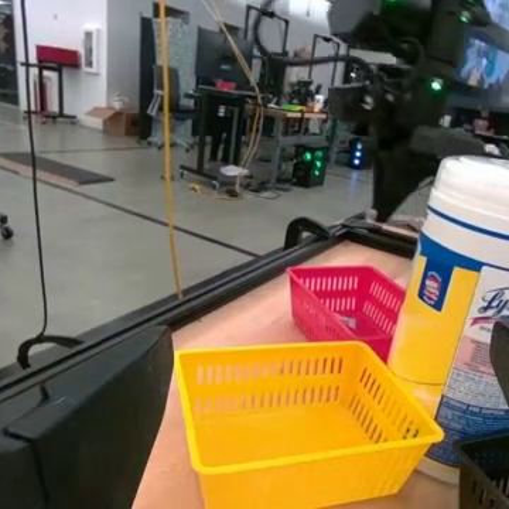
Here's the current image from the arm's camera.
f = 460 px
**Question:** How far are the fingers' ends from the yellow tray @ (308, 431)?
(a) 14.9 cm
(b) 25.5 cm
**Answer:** b

